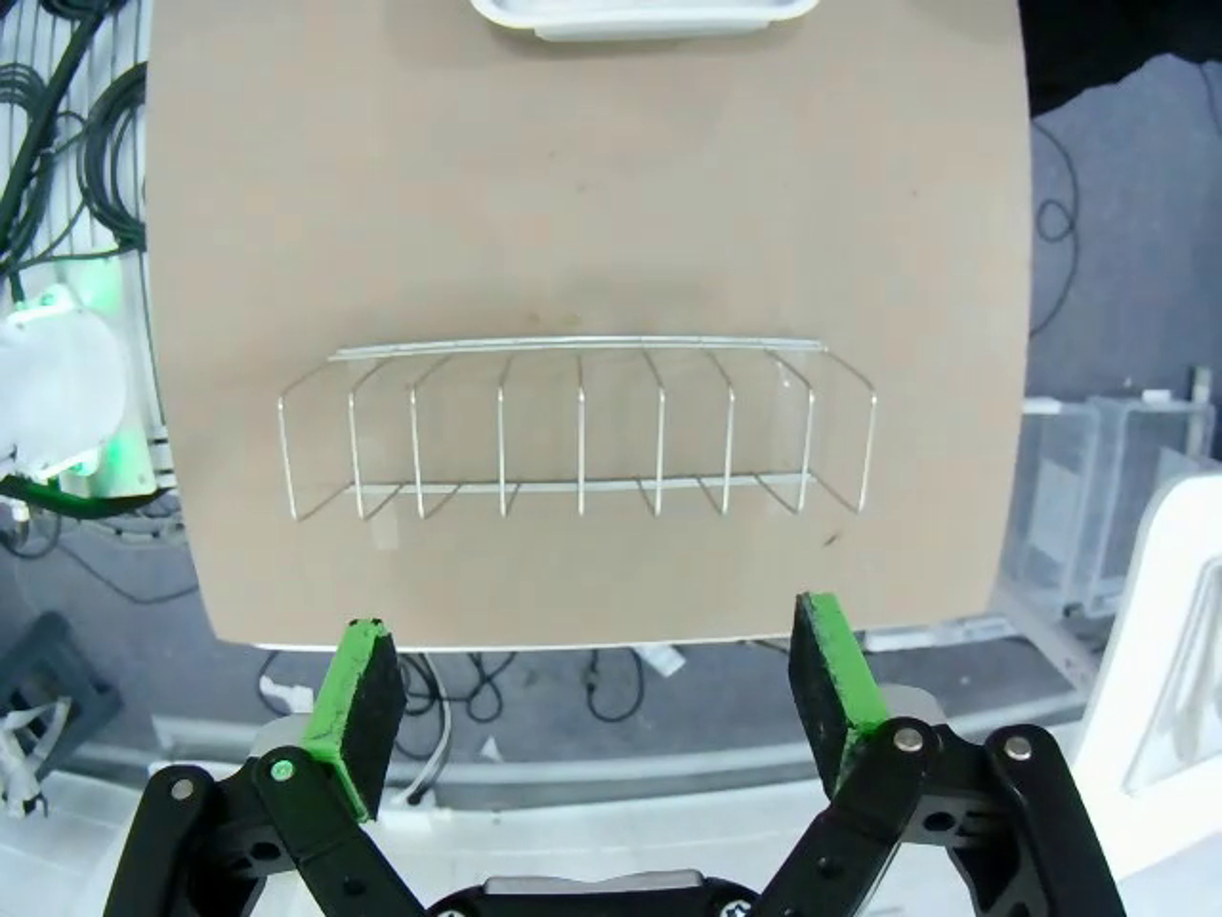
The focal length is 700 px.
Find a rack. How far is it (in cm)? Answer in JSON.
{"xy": [652, 419], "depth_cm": 42.6}
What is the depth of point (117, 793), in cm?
147.2
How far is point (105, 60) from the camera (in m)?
0.43
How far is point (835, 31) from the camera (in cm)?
35.5
